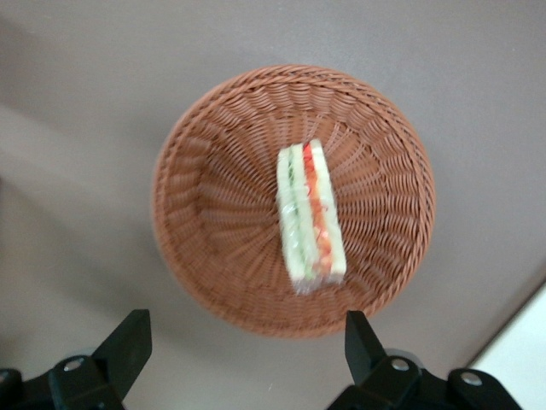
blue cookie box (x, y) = no blue cookie box in view
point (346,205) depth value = 380 mm
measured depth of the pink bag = no pink bag in this image
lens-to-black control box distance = not visible
